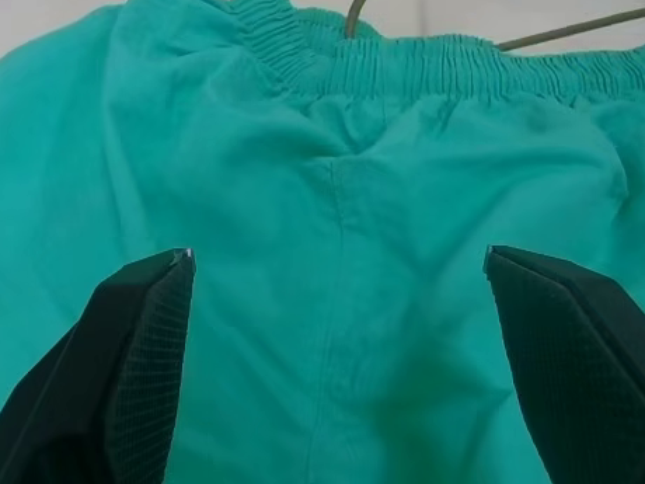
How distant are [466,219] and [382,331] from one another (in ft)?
0.133

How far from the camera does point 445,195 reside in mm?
159

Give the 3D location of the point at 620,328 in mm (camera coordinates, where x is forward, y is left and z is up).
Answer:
(71, -38, -11)

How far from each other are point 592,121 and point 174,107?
13.9 centimetres

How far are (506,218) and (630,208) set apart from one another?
0.042m

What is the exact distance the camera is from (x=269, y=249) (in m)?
0.154

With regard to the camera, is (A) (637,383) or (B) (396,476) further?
(B) (396,476)

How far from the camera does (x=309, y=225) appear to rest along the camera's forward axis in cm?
15.8

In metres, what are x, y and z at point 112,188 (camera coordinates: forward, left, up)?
(0.159, 0.062, 0.016)

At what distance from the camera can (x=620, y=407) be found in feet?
0.222

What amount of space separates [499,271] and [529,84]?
0.423ft

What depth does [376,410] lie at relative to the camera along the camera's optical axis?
0.133 m

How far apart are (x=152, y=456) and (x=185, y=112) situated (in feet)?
0.399

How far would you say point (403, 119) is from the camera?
0.611ft

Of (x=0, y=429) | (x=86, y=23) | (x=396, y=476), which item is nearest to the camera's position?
(x=0, y=429)

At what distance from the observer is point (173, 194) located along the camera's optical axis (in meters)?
0.160

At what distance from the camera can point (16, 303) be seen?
145 mm

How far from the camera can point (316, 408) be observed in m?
0.131

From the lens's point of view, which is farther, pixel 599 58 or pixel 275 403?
pixel 599 58

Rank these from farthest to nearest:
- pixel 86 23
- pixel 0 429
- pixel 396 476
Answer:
pixel 86 23
pixel 396 476
pixel 0 429

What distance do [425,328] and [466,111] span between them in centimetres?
8.3

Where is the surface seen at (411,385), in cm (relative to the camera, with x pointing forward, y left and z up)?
(13.6, -2.1, -3.5)

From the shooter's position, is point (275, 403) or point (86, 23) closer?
point (275, 403)
